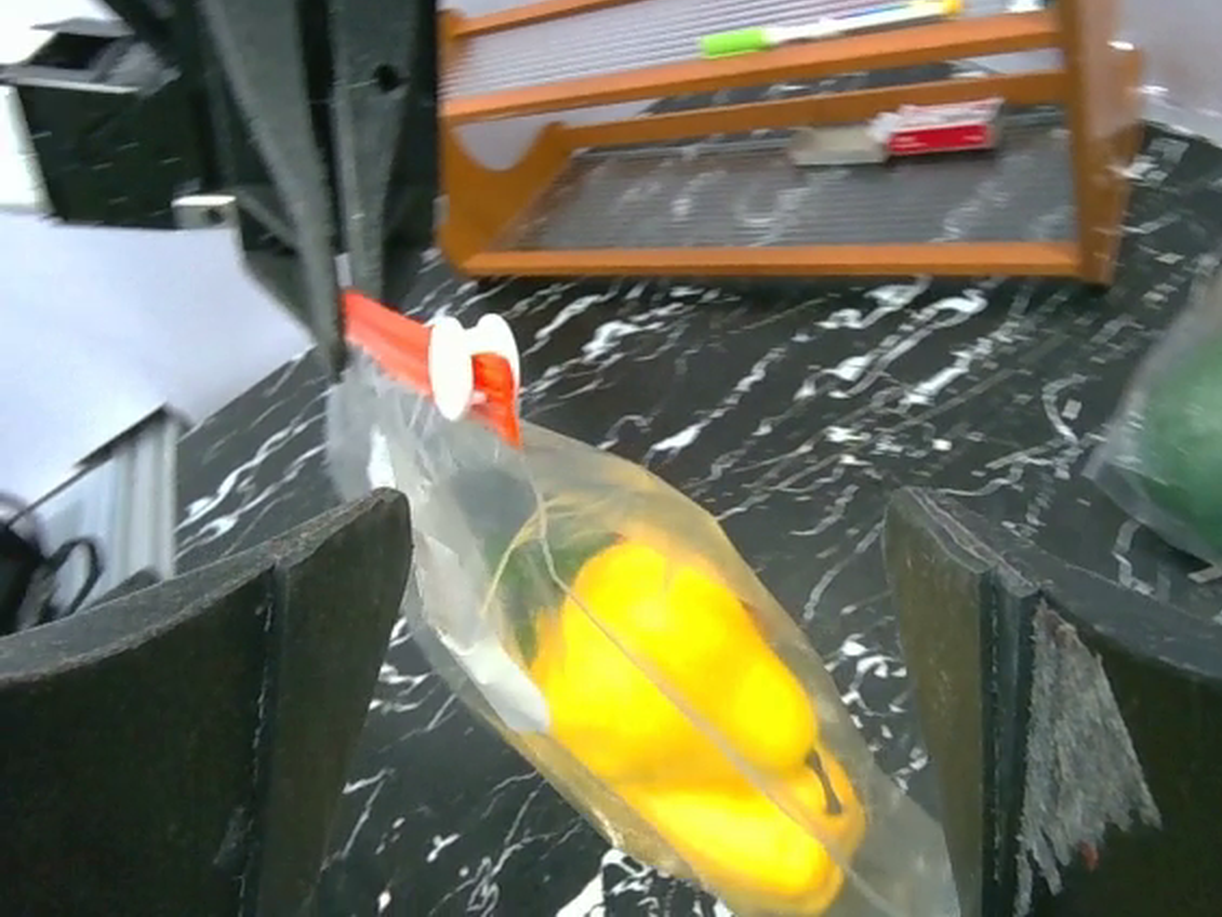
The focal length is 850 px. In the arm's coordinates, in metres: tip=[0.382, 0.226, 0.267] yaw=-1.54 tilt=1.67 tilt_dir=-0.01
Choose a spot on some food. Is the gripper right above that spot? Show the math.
Food: pixel (671, 701)
Where the gripper would land: (903, 881)
Error right in the picture ≈ -0.042 m
Error up in the picture ≈ 0.023 m
Picture right, in the arm's axes = (cos(yaw), sin(yaw)) = (cos(-1.54), sin(-1.54)) = (0.031, -1.000)
Picture up, in the arm's axes = (-sin(yaw), cos(yaw)) = (1.000, 0.031)
Move = error right × picture right + error up × picture up = -0.042 × (0.031, -1.000) + 0.023 × (1.000, 0.031) = (0.022, 0.043) m
Goal = tip + move = (0.382, 0.226) + (0.022, 0.043) = (0.404, 0.269) m
Length of the move = √(0.022² + 0.043²) = 0.048 m
Lined up (within 0.02 m)? 0.048 ≥ 0.02, so no
